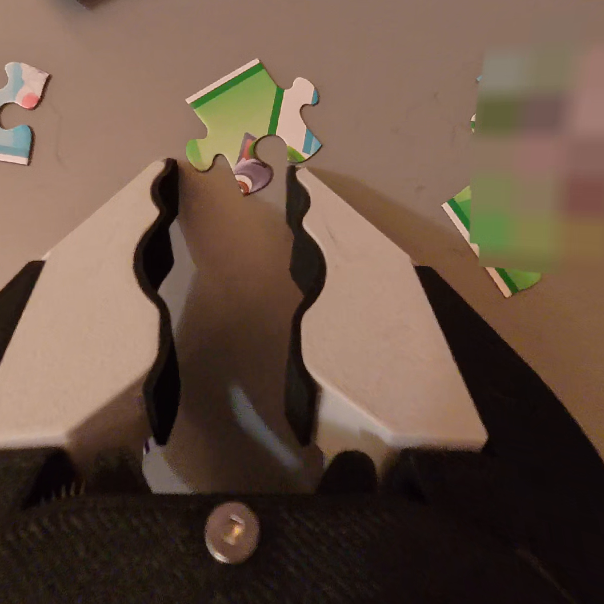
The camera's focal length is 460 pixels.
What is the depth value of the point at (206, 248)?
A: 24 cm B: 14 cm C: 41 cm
B: 14 cm
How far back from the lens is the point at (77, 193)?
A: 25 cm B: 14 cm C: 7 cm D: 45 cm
B: 14 cm
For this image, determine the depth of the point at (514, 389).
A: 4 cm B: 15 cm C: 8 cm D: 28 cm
C: 8 cm
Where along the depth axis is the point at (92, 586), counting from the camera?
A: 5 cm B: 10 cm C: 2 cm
A: 5 cm
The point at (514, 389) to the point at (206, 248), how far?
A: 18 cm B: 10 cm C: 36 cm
B: 10 cm
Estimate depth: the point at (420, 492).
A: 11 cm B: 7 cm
B: 7 cm
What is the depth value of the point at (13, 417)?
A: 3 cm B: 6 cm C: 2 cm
B: 6 cm
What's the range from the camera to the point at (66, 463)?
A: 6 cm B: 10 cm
A: 6 cm
